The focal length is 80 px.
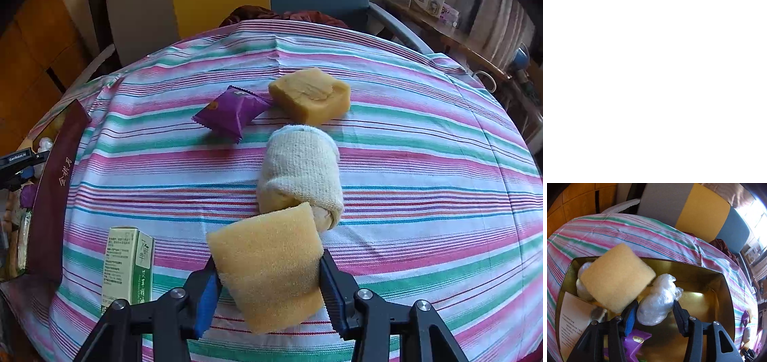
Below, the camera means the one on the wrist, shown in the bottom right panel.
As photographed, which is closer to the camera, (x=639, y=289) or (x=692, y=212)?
(x=639, y=289)

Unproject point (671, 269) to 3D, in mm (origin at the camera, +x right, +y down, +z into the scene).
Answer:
(25, -15, 127)

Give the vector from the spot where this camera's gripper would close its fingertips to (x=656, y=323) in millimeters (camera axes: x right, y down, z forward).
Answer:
(2, 23, -32)

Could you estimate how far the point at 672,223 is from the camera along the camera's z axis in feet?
2.017

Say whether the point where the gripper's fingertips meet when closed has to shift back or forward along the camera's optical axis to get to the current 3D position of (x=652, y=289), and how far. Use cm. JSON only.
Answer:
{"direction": "back", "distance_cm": 2.4}

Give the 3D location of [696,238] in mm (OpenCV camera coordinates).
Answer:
(187, -185, 320)

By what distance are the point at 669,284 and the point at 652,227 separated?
0.679 feet

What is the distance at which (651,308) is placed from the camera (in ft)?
0.304

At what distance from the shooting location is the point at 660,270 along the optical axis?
0.411 ft

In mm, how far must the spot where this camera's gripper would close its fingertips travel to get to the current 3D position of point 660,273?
44

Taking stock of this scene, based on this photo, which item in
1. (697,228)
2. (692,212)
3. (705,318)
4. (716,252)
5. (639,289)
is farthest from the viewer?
(697,228)

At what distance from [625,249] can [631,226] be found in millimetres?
197

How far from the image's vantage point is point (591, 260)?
92 mm

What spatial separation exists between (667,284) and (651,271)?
0.033 metres

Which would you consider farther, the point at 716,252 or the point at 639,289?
the point at 716,252

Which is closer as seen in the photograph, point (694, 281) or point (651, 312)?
point (651, 312)

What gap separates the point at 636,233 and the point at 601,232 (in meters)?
0.112

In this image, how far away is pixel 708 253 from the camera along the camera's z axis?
28.6 cm

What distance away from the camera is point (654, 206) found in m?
0.529

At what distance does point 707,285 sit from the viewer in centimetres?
16.2

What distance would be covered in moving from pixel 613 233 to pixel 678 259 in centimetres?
18.9

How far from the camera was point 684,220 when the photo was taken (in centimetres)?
55.6

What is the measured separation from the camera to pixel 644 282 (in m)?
0.076

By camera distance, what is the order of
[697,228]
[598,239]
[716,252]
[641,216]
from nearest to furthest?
[598,239] < [641,216] < [716,252] < [697,228]

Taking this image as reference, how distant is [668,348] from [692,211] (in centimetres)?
81.1

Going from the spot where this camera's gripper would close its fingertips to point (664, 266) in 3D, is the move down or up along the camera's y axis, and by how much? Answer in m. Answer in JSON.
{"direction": "up", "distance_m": 0.053}

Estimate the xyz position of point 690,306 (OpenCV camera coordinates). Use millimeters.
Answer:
(67, 51, 144)
